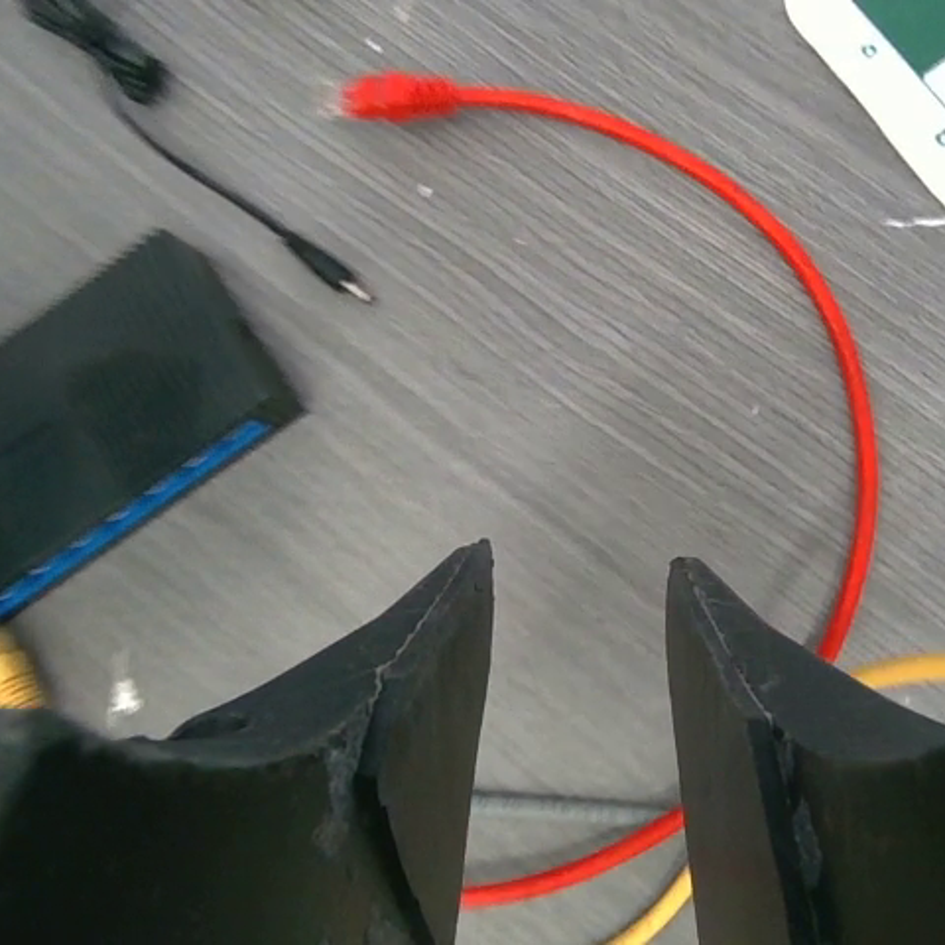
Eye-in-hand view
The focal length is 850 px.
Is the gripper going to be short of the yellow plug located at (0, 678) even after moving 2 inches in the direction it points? Nope.
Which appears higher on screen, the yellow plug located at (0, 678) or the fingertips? The fingertips.
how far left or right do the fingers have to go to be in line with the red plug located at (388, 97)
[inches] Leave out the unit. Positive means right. -2.4
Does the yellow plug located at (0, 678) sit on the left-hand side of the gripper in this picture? Yep.
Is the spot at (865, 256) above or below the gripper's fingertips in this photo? Above.
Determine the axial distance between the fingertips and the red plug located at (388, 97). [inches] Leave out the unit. 7.2
